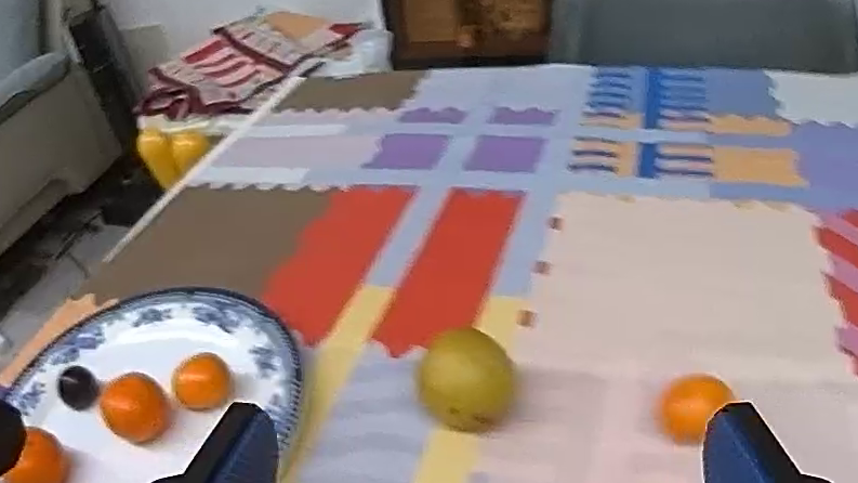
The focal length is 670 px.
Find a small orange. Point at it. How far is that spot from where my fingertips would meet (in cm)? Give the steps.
Where the fingertips would meet: pixel (496, 411), depth ~ 12.9 cm
Small orange: pixel (694, 396), depth ~ 29.0 cm
Ahead = object depth - fingertip depth = 29.0 - 12.9 = 16.1 cm
Right of the fingertips ~ 9.2 cm
Down from the fingertips ~ 4.1 cm
Distance = sqrt(ahead**2 + right**2 + down**2) = sqrt(16.1**2 + 9.2**2 + 4.1**2) = 19.0 cm
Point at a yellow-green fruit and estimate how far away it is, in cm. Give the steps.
Pixel: (465, 381)
Edges: (422, 357), (511, 402)
Span in pixels = sqrt((511 - 422)**2 + (402 - 357)**2) = 100 px
True span ~ 4.7 cm
Distance from the camera = focal length * true span / span in pixels = 670 * 4.7 / 100 = 31.5 cm
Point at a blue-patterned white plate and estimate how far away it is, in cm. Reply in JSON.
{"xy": [153, 333], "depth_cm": 39.4}
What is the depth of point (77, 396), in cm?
33.7
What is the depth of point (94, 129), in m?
1.935
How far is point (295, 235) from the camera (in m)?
0.485
